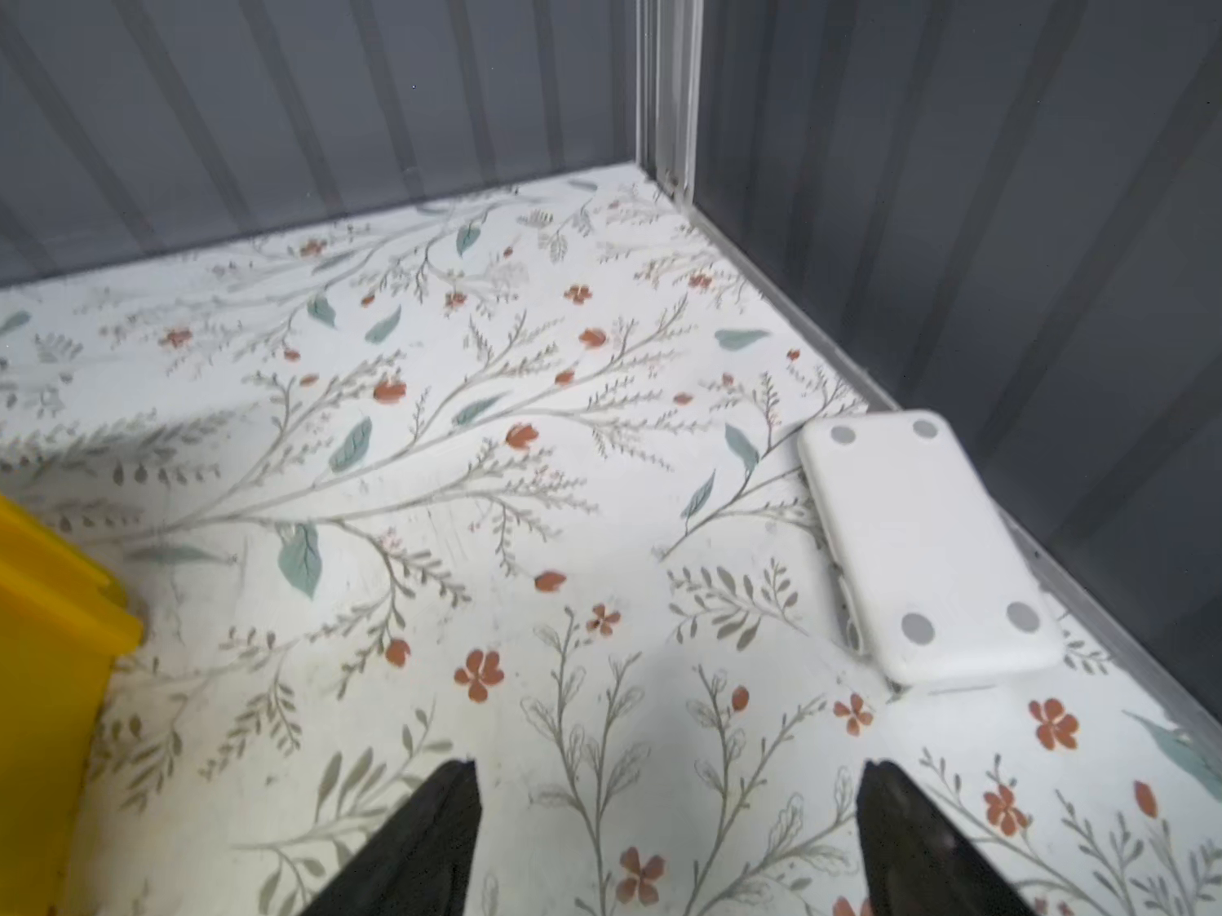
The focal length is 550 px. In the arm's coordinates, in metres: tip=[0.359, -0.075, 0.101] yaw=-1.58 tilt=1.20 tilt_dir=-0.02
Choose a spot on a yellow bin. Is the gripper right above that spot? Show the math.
Yellow bin: pixel (25, 626)
Spot straight below the gripper: (666, 883)
Error right in the image ≈ -0.188 m
Error up in the image ≈ 0.050 m
Image right, in the arm's axes = (cos(yaw), sin(yaw)) = (cos(-1.58), sin(-1.58)) = (-0.009, -1.000)
Image up, in the arm's axes = (-sin(yaw), cos(yaw)) = (1.000, -0.009)
Move = error right · image right + error up · image up = -0.188 · (-0.009, -1.000) + 0.050 · (1.000, -0.009) = (0.052, 0.188) m
Target = tip + move = (0.359, -0.075) + (0.052, 0.188) = (0.411, 0.113) m
Distance to move = √(0.052² + 0.188²) = 0.195 m
Lined up (within 0.02 m)? 0.195 ≥ 0.02, so no
